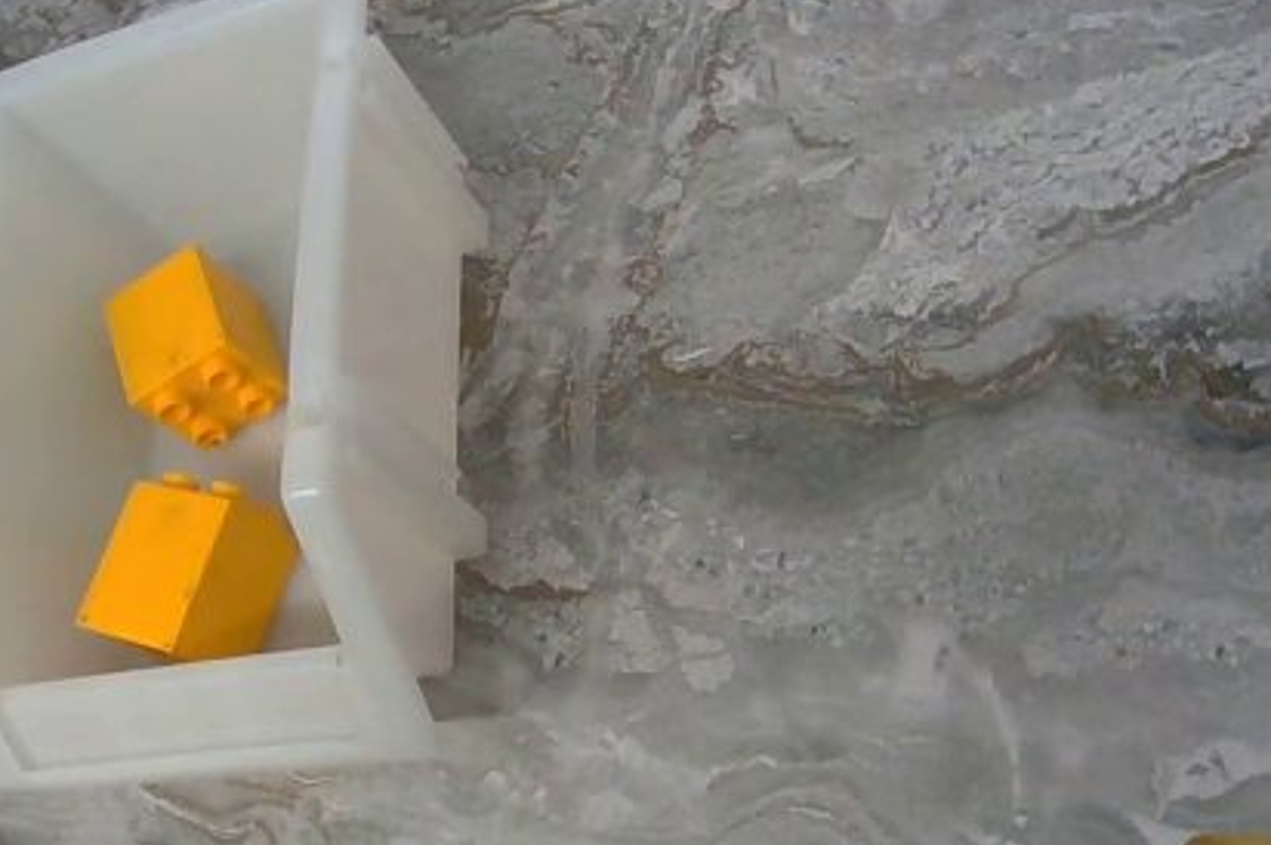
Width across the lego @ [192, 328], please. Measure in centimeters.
Maybe 4.3 cm.

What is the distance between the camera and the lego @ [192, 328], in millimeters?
The depth is 315 mm.

